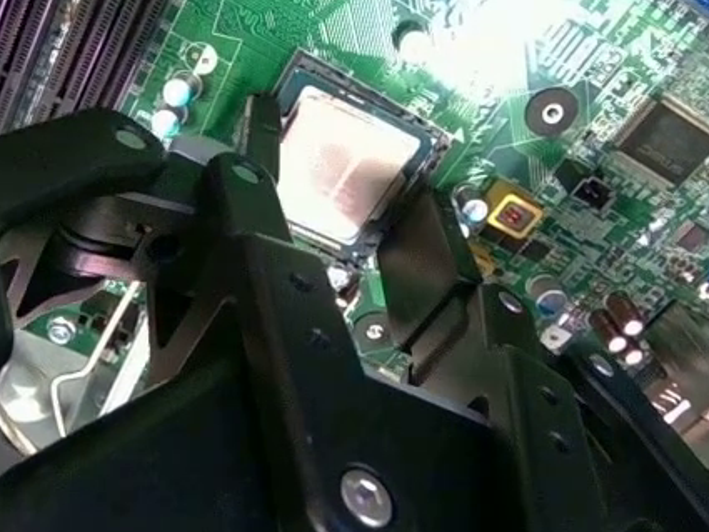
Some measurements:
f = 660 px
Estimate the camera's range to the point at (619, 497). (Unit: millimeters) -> 109
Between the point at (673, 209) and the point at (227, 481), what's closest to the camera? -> point at (227, 481)
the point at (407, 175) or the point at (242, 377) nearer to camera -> point at (242, 377)
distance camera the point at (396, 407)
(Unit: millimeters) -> 88
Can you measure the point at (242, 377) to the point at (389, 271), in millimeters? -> 84
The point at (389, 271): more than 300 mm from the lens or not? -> No.
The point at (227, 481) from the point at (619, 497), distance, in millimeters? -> 70
